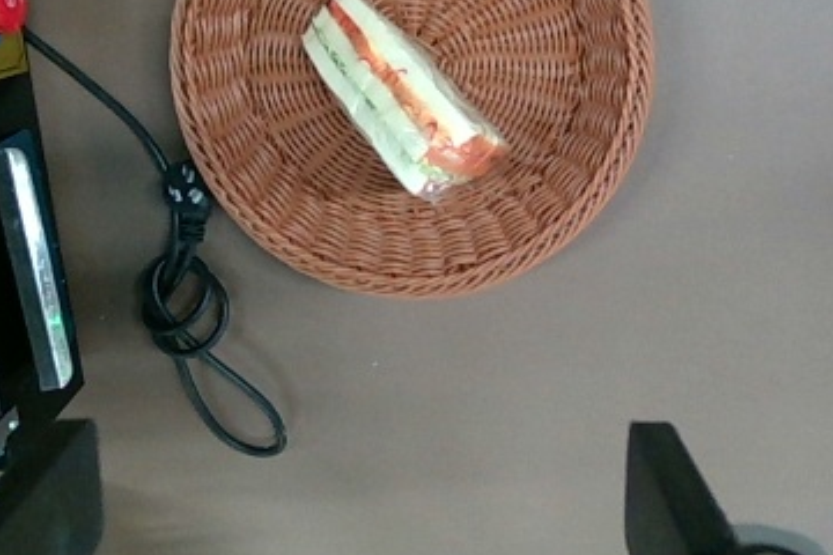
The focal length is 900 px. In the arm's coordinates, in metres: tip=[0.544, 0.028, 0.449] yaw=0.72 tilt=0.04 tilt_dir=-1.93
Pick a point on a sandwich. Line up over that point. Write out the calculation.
Sandwich: pixel (401, 93)
Spot straight below the gripper: (434, 132)
Gap right in the picture: about -0.020 m
Gap up in the picture: about 0.019 m
Picture right, in the arm's axes = (cos(yaw), sin(yaw)) = (cos(0.72), sin(0.72)) = (0.752, 0.659)
Picture up, in the arm's axes = (-sin(yaw), cos(yaw)) = (-0.659, 0.752)
Move = gap right * picture right + gap up * picture up = -0.020 * (0.752, 0.659) + 0.019 * (-0.659, 0.752) = (-0.028, 0.001) m
New position = tip + move = (0.544, 0.028) + (-0.028, 0.001) = (0.516, 0.029) m
Distance to move = sqrt((-0.028)^2 + 0.001^2) = 0.028 m
Lined up already (within 0.02 m)? 0.028 >= 0.02, so no
